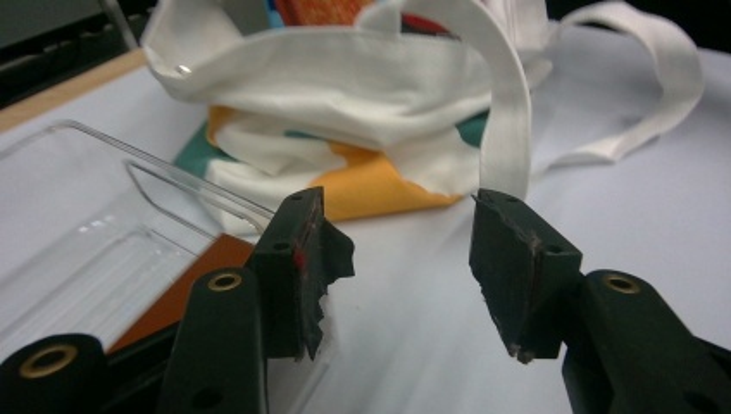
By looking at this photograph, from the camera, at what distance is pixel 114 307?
0.643 ft

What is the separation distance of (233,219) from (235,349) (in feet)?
0.592

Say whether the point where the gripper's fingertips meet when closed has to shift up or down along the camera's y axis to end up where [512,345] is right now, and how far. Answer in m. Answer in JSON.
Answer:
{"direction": "down", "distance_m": 0.022}

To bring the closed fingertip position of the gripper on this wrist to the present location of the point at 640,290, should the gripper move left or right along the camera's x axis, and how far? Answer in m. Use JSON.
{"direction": "right", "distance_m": 0.039}

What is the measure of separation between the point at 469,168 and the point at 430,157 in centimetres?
2.7

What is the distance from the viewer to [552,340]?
7.5 cm

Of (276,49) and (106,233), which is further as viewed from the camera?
(106,233)

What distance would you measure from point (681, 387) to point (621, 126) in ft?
1.026

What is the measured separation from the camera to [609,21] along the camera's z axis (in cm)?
25.2

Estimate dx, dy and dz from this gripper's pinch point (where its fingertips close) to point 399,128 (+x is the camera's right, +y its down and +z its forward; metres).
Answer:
(0.008, -0.050, 0.088)

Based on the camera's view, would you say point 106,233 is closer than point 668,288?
No

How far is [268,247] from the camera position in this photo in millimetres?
71

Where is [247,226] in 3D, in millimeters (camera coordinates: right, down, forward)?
(-70, 11, 222)

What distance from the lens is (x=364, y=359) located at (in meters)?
0.178

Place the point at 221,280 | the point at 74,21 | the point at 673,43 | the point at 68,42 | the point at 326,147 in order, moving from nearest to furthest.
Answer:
the point at 221,280 → the point at 326,147 → the point at 673,43 → the point at 74,21 → the point at 68,42

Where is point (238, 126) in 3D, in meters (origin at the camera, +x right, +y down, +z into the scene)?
(-0.078, -0.050, 0.231)

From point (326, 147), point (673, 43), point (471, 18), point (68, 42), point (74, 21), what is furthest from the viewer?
point (68, 42)

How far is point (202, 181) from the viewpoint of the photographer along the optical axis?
0.732 ft

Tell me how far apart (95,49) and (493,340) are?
2.177 meters

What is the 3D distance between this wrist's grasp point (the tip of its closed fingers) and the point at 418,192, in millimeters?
111

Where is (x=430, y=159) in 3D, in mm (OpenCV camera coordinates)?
(43, -32, 253)

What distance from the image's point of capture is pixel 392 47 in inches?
7.44

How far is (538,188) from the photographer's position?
0.829 ft

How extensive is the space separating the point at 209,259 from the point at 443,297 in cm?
12.0

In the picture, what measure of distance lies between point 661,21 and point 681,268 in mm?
167

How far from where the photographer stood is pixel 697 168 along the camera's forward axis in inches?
10.47

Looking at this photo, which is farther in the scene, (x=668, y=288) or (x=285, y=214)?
(x=668, y=288)
